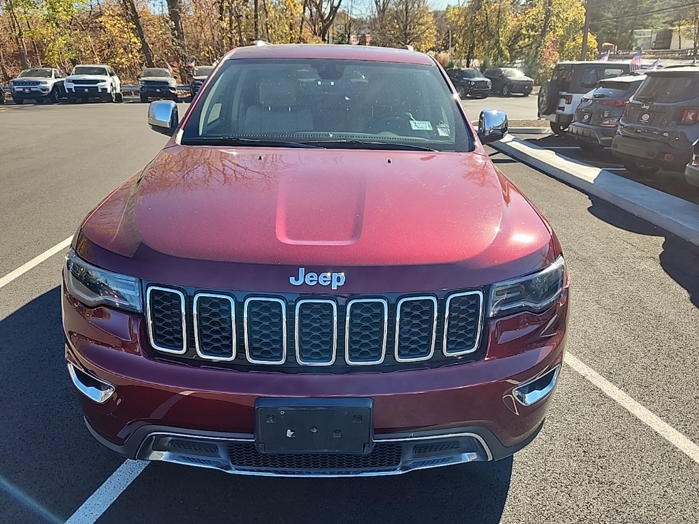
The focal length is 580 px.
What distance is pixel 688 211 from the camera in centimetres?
691

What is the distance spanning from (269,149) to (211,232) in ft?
3.61

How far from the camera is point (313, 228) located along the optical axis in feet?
7.07

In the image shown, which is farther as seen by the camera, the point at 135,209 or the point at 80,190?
the point at 80,190

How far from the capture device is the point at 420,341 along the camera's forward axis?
2.06 m

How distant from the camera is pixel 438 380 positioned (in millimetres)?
2027

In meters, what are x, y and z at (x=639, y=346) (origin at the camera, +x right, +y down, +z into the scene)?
(1.90, 0.56, 3.83)

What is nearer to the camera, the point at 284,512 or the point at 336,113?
the point at 284,512

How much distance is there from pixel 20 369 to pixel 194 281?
2.02 m

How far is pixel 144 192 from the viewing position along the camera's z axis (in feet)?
8.46

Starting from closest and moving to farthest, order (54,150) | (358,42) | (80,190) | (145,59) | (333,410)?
(333,410) < (80,190) < (54,150) < (145,59) < (358,42)

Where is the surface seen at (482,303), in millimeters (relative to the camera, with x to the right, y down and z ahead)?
(475, 147, 2080)

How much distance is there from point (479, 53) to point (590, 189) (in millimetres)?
40098

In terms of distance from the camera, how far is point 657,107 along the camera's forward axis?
8.04 meters

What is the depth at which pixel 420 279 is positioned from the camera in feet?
6.57

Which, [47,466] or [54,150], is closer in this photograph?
[47,466]

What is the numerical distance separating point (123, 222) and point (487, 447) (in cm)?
165

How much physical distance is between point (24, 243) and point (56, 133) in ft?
33.7

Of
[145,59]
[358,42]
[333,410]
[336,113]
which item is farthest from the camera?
[358,42]

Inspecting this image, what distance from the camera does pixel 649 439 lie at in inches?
115

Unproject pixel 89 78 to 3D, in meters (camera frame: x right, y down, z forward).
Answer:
(-11.56, -8.16, 26.02)

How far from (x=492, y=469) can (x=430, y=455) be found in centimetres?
72

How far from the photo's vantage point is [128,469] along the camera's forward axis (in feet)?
8.61
